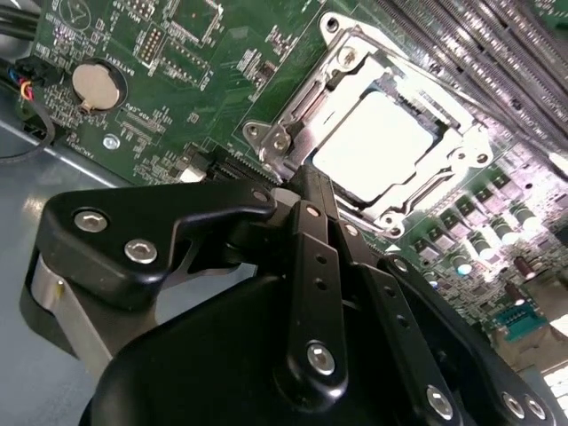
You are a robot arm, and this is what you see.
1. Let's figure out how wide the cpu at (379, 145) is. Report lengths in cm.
4
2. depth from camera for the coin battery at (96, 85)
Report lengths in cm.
15
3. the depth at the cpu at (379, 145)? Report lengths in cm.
16
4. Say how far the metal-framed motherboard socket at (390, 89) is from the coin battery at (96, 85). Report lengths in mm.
125
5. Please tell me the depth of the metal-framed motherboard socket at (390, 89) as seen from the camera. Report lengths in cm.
15
